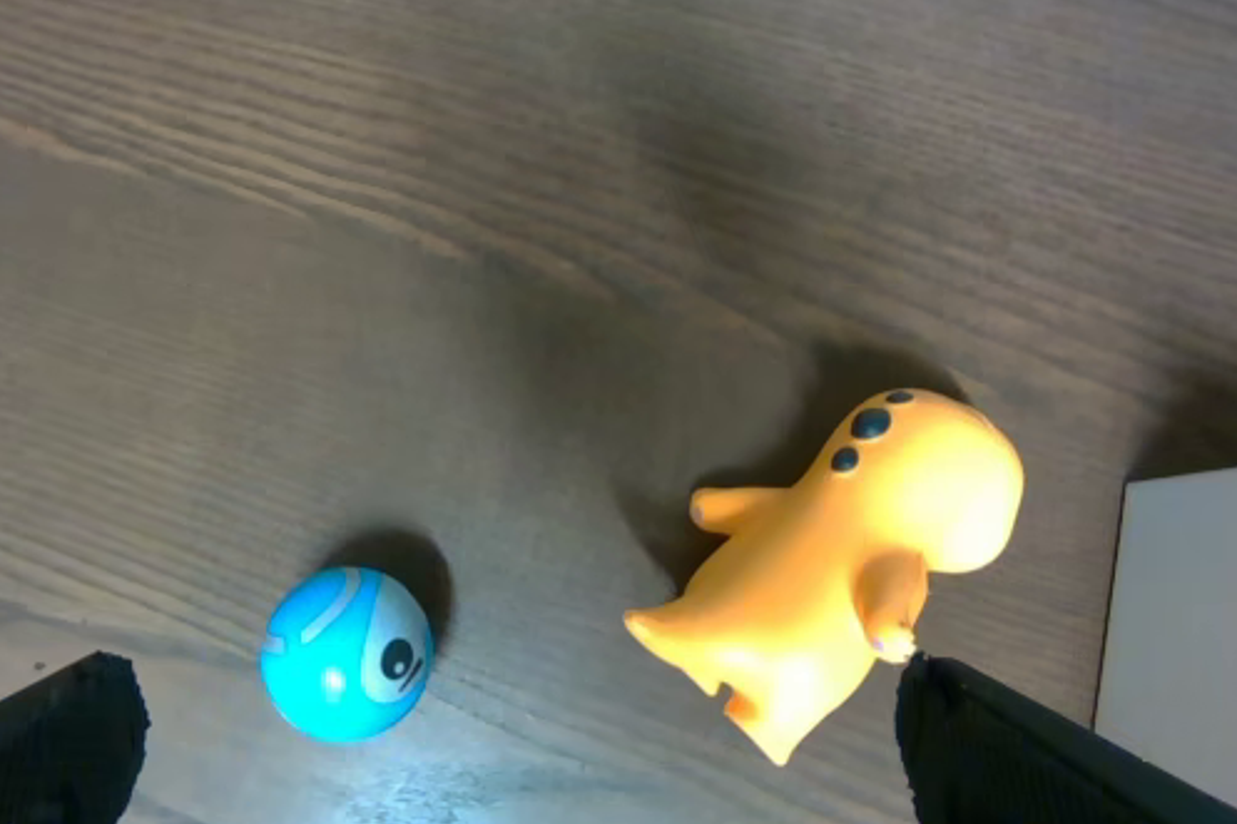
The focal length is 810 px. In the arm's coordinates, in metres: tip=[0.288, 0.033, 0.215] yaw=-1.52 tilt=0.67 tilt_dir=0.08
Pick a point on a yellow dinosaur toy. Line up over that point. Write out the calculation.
Yellow dinosaur toy: at (800, 601)
Where the gripper would land: (519, 622)
Error right in the picture: about 0.090 m
Error up in the picture: about 0.010 m
Picture right, in the arm's axes = (cos(yaw), sin(yaw)) = (cos(-1.52), sin(-1.52)) = (0.051, -0.999)
Picture up, in the arm's axes = (-sin(yaw), cos(yaw)) = (0.999, 0.051)
Move = error right * picture right + error up * picture up = 0.090 * (0.051, -0.999) + 0.010 * (0.999, 0.051) = (0.015, -0.089) m
Target = tip + move = (0.288, 0.033) + (0.015, -0.089) = (0.303, -0.056) m
Length of the move = sqrt(0.015^2 + (-0.089)^2) = 0.090 m
Lined up before the move (within 0.02 m)? 0.090 >= 0.02, so no
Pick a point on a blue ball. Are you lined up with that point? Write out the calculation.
Blue ball: at (347, 648)
Where the gripper would land: (519, 622)
Error right in the picture: about -0.055 m
Error up in the picture: about -0.006 m
Picture right, in the arm's axes = (cos(yaw), sin(yaw)) = (cos(-1.52), sin(-1.52)) = (0.051, -0.999)
Picture up, in the arm's axes = (-sin(yaw), cos(yaw)) = (0.999, 0.051)
Move = error right * picture right + error up * picture up = -0.055 * (0.051, -0.999) + (-0.006) * (0.999, 0.051) = (-0.009, 0.055) m
Target = tip + move = (0.288, 0.033) + (-0.009, 0.055) = (0.279, 0.088) m
Length of the move = sqrt((-0.009)^2 + 0.055^2) = 0.056 m
Lined up (within 0.02 m)? 0.056 >= 0.02, so no
